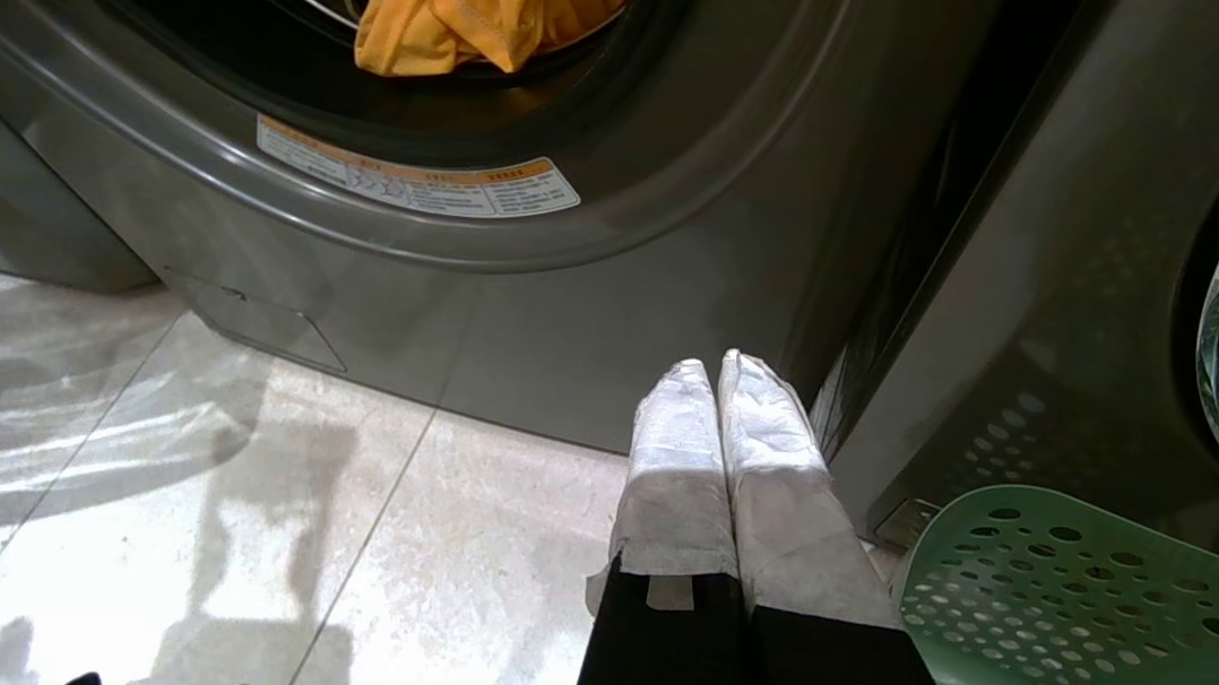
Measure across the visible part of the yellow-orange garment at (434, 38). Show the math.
Real span: about 15.1 cm
Edges: (356, 38), (578, 38)
Span in pixels = 578 - 356 = 222 px
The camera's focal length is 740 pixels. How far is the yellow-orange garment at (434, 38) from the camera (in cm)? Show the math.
Distance from the camera = focal length * real span / span in pixels = 740 * 15.1 / 222 = 50.3 cm
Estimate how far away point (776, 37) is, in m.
0.352
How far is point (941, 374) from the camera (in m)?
0.481
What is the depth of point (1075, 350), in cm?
40.7
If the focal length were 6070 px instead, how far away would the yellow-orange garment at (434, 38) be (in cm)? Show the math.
Distance from the camera = focal length * real span / span in pixels = 6070 * 15.1 / 222 = 412.9 cm
